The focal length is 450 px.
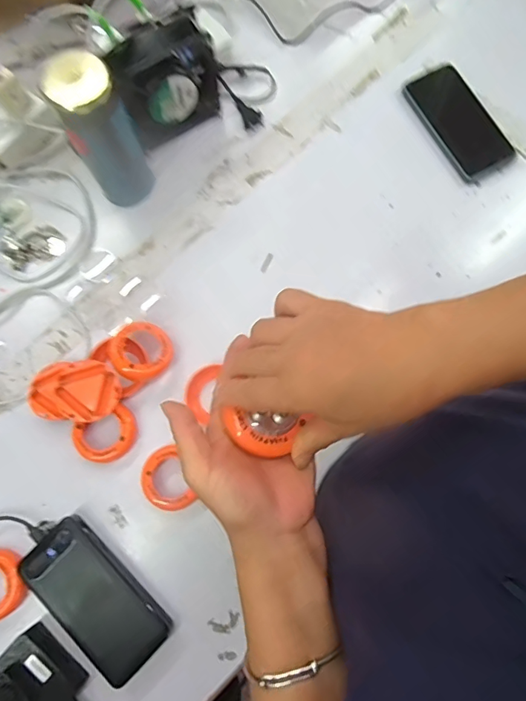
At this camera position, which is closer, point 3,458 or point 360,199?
point 3,458

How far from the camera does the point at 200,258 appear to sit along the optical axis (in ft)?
1.777

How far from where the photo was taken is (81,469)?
0.492 m

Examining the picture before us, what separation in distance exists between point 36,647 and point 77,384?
0.255m

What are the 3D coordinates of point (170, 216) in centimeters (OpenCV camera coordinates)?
(-11.5, -16.6, 55.5)

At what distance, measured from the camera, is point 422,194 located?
550 mm

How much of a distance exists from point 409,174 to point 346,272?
0.151 metres

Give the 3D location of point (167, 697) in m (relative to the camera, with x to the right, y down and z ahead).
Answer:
(-0.095, 0.346, 0.446)

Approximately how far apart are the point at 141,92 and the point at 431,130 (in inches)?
13.96

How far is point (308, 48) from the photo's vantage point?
603 mm

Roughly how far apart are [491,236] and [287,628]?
484 mm

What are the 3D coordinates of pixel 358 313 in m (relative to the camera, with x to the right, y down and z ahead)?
(0.057, -0.022, 0.267)

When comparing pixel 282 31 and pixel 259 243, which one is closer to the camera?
pixel 259 243

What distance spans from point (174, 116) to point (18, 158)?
0.697 ft

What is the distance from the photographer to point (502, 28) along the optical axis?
1.949 feet

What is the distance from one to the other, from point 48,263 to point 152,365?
0.192m

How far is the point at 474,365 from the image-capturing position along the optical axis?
23.7 cm

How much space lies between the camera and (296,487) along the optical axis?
303mm

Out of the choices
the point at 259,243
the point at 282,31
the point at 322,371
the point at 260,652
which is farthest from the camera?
the point at 282,31

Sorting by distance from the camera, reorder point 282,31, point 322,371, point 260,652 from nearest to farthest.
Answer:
point 322,371, point 260,652, point 282,31

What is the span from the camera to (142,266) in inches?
21.25

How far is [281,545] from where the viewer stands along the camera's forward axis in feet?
0.942

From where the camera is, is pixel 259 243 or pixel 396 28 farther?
pixel 396 28
